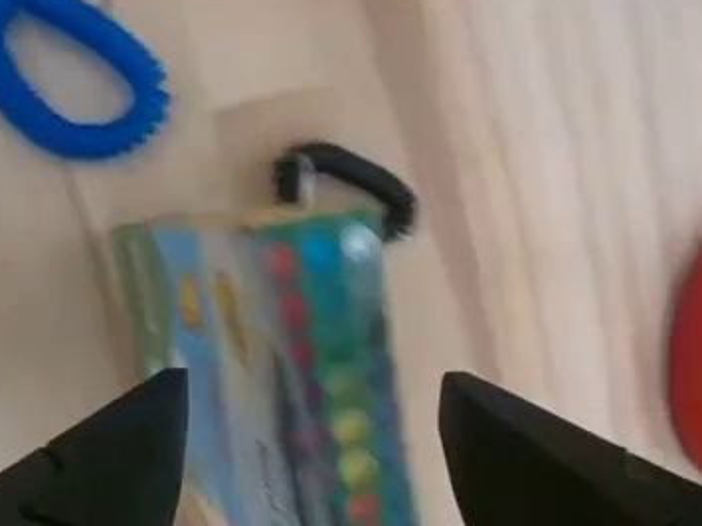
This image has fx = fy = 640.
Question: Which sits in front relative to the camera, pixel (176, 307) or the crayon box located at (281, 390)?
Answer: the crayon box located at (281, 390)

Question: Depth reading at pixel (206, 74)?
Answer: 197 millimeters from the camera.

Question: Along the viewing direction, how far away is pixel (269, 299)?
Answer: Roughly 100 millimeters.

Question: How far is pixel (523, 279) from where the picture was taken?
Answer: Close to 276 millimeters.

